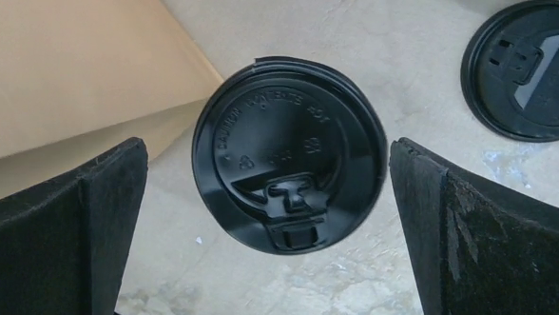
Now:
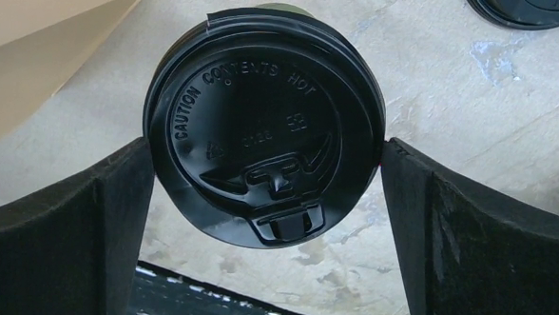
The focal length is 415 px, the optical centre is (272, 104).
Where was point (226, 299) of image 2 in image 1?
out of view
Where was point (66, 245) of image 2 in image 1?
on the gripper
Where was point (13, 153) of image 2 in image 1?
hidden
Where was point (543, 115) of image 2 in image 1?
out of view
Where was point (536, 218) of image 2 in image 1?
on the gripper
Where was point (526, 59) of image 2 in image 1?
[534, 168]
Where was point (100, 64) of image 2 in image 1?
[165, 152]
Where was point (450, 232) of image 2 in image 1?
on the gripper
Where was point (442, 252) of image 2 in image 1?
on the gripper
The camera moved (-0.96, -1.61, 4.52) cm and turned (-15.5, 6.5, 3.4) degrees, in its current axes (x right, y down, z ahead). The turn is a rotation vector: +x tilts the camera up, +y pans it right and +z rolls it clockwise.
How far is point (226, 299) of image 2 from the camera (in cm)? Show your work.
In image 1: out of view, so can't triangulate
Estimated depth ≈ 33.6 cm
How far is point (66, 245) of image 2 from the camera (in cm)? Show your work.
In image 1: it moves with the camera, so can't triangulate
Estimated depth ≈ 8.2 cm
